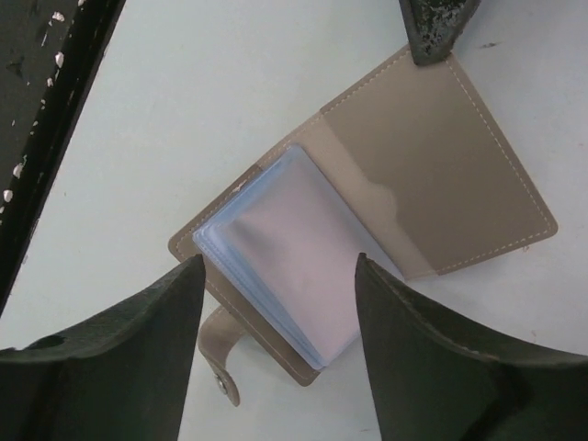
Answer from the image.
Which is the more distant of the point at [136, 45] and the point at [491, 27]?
the point at [491, 27]
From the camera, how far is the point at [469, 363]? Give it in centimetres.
6.0 cm
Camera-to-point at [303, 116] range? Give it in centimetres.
19.8 cm
